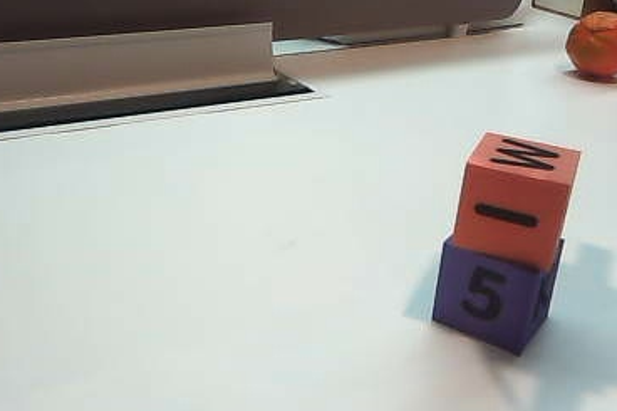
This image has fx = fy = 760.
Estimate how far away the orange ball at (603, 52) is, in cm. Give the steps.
True span ≈ 7.1 cm
Edge pixels: (603, 12), (603, 76)
Span in pixels = 76 - 12 = 64 px
Distance = focal length * true span / span in pixels = 760 * 7.1 / 64 = 84.3 cm
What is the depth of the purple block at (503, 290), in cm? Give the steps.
True span ≈ 5.8 cm
Edge pixels: (437, 280), (548, 298)
Span in pixels = sqrt((548 - 437)^2 + (298 - 280)^2) = 112 px
Distance = focal length * true span / span in pixels = 760 * 5.8 / 112 = 39.4 cm
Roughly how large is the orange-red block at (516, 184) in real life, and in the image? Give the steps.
True span ≈ 6.6 cm
Edge pixels: (499, 256), (527, 141)
Span in pixels = sqrt((527 - 499)^2 + (256 - 141)^2) = 118 px
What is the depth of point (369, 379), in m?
0.384
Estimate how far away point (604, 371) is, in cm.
39.9
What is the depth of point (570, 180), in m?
0.373
